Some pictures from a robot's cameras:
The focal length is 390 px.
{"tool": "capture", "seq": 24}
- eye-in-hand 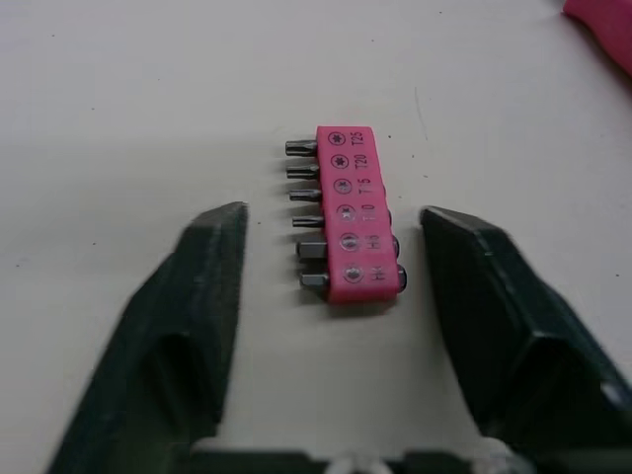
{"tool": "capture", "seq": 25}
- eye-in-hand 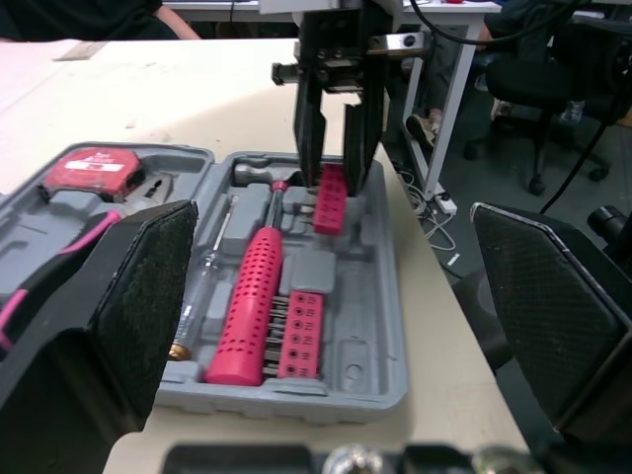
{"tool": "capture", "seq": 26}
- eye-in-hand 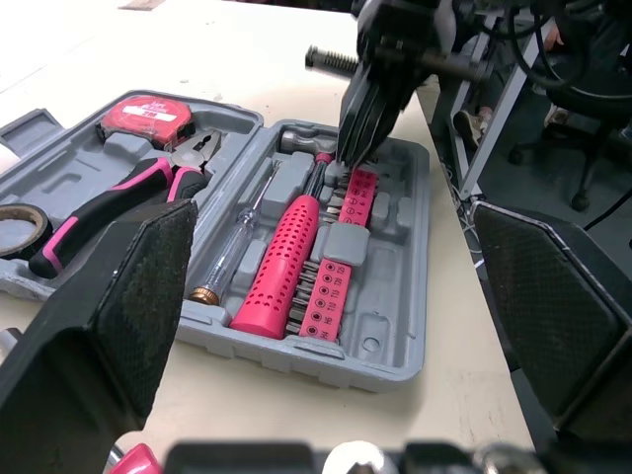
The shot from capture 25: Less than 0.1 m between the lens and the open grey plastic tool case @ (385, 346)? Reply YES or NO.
NO

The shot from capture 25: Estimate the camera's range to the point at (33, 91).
About 0.490 m

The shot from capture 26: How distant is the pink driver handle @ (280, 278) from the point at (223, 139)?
About 0.154 m

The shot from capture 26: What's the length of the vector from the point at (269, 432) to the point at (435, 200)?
About 0.204 m

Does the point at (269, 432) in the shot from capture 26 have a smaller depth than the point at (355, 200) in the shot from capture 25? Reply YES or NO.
YES

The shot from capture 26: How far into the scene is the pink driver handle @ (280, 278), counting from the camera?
About 0.190 m

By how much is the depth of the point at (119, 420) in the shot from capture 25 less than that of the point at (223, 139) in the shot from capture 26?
0.232 m

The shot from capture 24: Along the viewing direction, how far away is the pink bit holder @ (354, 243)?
About 0.088 m

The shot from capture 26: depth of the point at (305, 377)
About 0.182 m

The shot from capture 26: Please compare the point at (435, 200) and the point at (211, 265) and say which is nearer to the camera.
The point at (211, 265)

